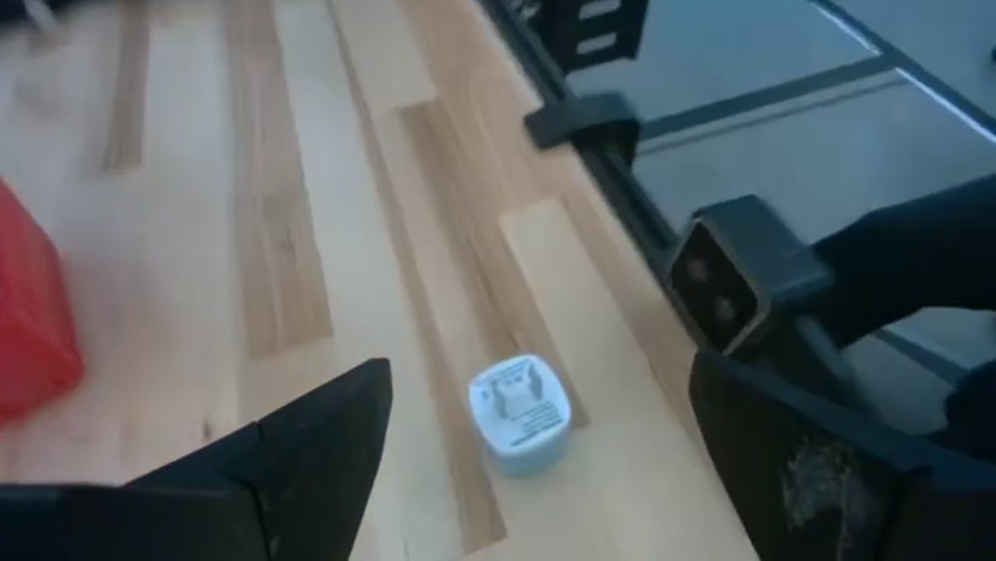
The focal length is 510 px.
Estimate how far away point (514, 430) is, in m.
0.16
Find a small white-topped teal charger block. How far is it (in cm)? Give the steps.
Pixel: (517, 396)
Opposite edges: (482, 434), (565, 395)
Apparent size = √((565 - 482)² + (434 - 395)²) = 92 px
Physical size ≈ 2.9 cm
Distance from the camera = focal length · physical size / apparent size = 510 · 2.9 / 92 = 16.1 cm
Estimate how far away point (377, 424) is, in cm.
9.5
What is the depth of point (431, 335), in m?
0.22
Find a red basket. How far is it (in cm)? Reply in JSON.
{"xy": [39, 352], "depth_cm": 18.7}
